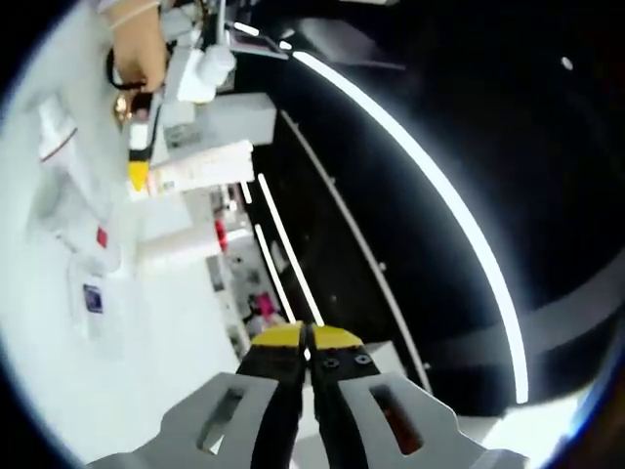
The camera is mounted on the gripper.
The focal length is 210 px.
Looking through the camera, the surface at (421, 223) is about 214 cm away.
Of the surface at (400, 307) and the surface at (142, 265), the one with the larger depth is the surface at (400, 307).
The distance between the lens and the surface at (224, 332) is 76 cm.
